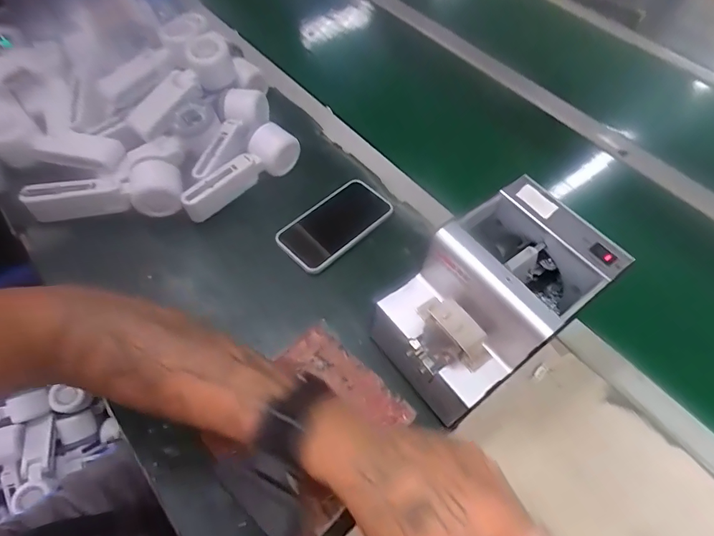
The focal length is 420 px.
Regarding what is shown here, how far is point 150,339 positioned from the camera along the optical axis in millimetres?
292

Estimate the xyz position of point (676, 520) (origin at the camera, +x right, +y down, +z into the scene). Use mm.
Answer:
(283, 224, 376)

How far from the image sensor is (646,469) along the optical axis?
40.2cm

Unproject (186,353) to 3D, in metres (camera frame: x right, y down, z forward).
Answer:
(-0.118, 0.059, 0.293)

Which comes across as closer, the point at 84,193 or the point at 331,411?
the point at 331,411

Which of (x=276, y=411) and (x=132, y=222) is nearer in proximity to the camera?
(x=276, y=411)

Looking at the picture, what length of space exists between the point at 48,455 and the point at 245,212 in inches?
21.95

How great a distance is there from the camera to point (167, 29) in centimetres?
51.5

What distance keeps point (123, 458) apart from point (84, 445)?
30.8 centimetres

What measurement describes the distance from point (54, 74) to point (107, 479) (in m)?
0.494

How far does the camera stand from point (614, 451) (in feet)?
1.355

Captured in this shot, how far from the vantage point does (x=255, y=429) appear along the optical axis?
275mm

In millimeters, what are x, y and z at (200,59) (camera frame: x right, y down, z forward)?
(-198, -264, 535)

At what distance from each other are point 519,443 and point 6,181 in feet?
2.137

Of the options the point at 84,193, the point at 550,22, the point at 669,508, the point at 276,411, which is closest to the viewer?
the point at 276,411

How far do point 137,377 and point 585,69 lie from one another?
1330 mm

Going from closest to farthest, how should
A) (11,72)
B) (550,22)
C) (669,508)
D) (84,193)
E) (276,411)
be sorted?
1. (276,411)
2. (669,508)
3. (84,193)
4. (11,72)
5. (550,22)

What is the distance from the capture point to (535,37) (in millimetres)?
1084

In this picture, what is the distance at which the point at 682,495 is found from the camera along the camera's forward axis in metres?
0.386

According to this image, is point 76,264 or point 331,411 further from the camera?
point 76,264

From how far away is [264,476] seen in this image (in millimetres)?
275

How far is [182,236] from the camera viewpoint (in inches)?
20.50
